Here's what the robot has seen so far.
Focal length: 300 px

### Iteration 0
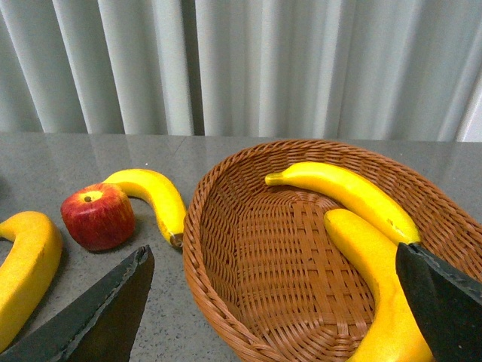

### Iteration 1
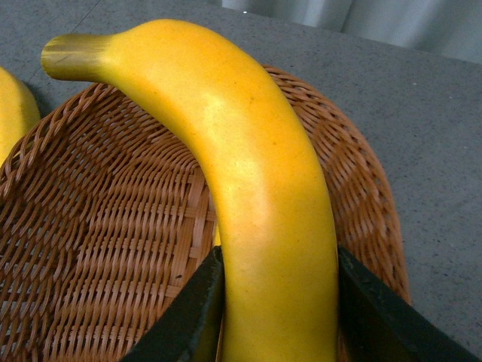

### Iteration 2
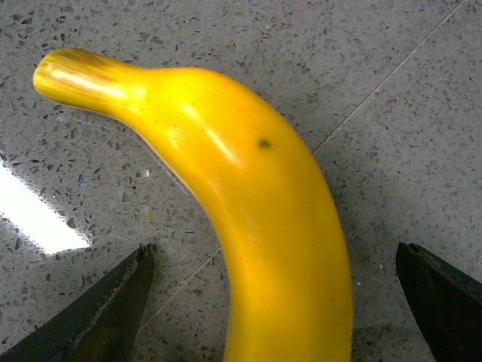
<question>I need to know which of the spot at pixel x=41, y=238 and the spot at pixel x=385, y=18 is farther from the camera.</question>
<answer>spot at pixel x=385, y=18</answer>
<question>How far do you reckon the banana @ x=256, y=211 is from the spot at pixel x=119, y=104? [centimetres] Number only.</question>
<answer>4.8</answer>
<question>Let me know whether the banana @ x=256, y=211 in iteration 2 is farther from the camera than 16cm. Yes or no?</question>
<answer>No</answer>
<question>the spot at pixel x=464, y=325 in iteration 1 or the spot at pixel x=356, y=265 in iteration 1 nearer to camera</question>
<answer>spot at pixel x=356, y=265 in iteration 1</answer>
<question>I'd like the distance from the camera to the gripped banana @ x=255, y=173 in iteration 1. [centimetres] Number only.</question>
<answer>8.0</answer>
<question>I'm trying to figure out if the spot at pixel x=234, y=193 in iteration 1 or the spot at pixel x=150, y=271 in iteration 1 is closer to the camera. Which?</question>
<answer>spot at pixel x=234, y=193 in iteration 1</answer>
